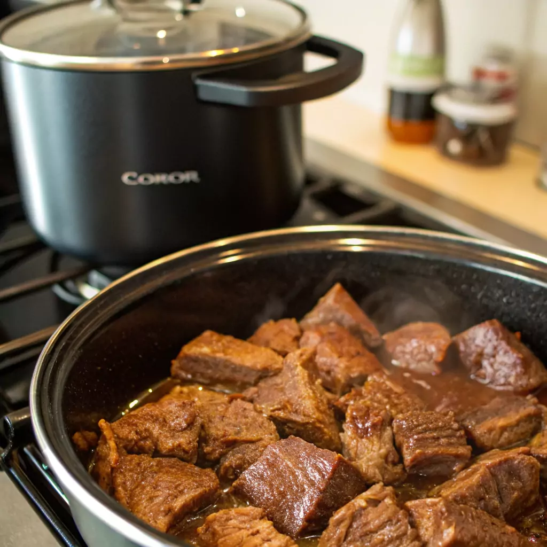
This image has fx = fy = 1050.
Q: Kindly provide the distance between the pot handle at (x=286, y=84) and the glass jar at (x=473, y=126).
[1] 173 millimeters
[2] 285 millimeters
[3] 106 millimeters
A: [2] 285 millimeters
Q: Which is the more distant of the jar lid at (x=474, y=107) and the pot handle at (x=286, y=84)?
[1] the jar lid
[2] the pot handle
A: [1] the jar lid
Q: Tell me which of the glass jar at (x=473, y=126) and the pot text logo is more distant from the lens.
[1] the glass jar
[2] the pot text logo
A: [1] the glass jar
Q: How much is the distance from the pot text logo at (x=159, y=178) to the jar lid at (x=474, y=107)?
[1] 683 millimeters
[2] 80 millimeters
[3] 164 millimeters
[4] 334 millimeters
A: [4] 334 millimeters
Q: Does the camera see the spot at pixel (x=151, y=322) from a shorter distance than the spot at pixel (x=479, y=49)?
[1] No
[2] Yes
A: [2] Yes
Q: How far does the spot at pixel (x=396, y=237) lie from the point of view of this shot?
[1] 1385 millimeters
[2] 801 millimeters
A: [2] 801 millimeters
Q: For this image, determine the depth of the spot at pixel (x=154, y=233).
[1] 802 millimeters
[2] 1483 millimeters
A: [1] 802 millimeters
